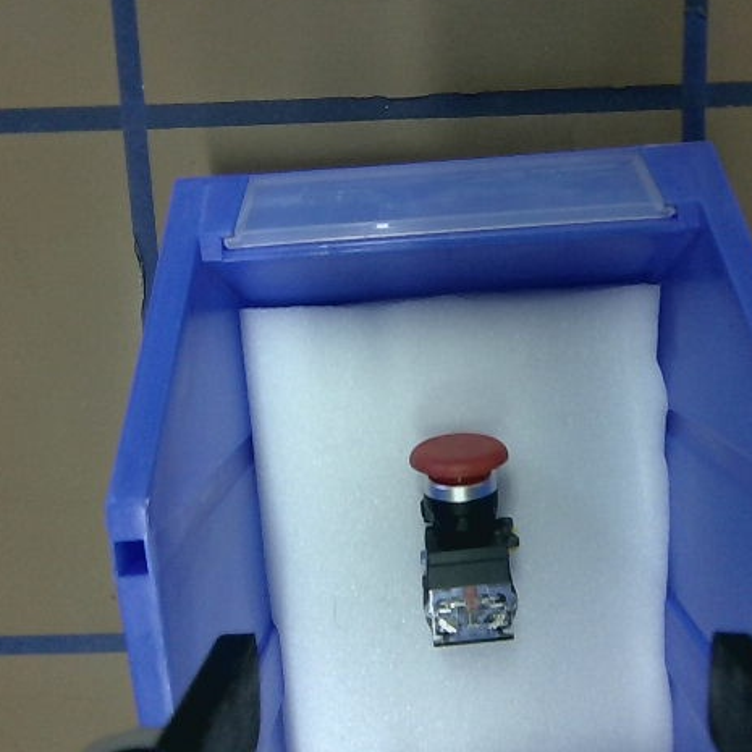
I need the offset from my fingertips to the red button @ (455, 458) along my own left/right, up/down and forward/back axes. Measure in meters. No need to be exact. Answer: left by 0.01 metres, then up by 0.02 metres, then forward by 0.12 metres
